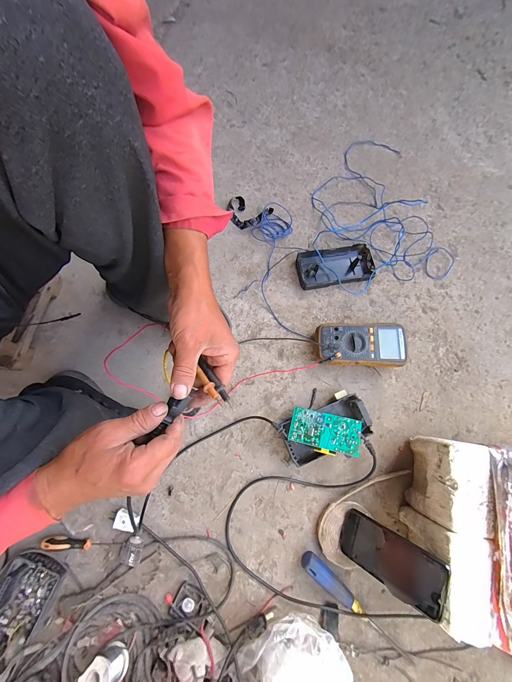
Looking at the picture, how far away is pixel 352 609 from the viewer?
0.484 meters

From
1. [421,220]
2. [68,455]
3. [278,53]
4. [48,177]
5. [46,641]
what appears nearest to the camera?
[48,177]

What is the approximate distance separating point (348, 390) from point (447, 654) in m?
0.480

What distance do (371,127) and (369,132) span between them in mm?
24

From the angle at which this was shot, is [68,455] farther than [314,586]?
No

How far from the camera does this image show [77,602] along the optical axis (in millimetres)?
497

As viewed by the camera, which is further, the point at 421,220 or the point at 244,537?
the point at 421,220

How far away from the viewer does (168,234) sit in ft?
0.980

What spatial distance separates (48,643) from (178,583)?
9.20 inches

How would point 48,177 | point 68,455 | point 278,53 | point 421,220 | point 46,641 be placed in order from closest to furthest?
point 48,177
point 68,455
point 46,641
point 421,220
point 278,53

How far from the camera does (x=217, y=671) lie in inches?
18.45

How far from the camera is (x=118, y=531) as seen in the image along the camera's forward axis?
1.733 feet

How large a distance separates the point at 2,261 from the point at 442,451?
2.175ft

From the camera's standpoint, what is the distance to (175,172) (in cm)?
28.4

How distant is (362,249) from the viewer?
2.118 feet

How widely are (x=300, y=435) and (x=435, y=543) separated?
0.256m

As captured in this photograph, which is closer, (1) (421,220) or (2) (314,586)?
(2) (314,586)

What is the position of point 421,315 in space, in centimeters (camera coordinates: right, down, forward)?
(37.6, -5.7, 62.4)

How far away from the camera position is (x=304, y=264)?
25.28 inches

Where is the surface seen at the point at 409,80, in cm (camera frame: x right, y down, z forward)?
(48.7, -82.5, 86.7)

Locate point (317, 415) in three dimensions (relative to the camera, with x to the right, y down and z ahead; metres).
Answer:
(0.120, 0.147, 0.537)

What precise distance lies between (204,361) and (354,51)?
1.226 metres

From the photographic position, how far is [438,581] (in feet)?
1.297
